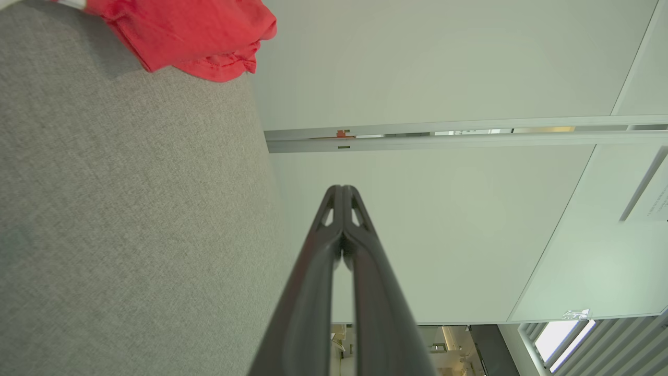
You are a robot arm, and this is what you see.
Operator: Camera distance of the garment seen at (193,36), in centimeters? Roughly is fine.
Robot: About 16 cm.
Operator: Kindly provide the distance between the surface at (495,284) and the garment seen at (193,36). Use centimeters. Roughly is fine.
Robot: Roughly 133 cm.
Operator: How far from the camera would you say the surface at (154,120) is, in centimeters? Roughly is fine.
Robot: Around 18 cm.
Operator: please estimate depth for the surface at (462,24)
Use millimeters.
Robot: Looks like 573 mm.
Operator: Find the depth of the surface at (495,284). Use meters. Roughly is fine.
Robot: That's 1.08 m.
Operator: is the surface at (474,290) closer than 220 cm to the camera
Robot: yes
